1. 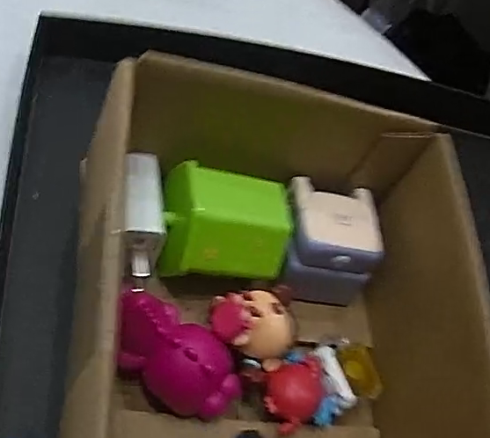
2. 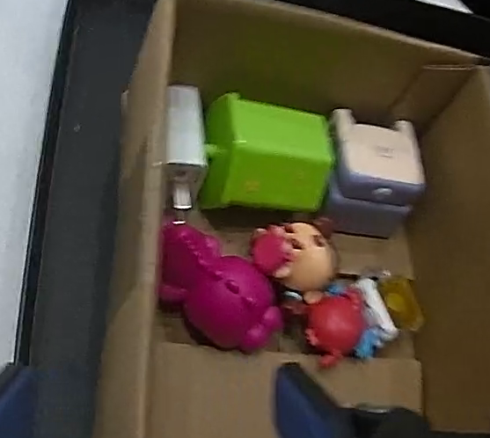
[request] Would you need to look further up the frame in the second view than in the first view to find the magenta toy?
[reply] yes
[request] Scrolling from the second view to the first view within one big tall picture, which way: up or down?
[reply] up
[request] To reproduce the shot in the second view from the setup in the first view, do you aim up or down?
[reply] down
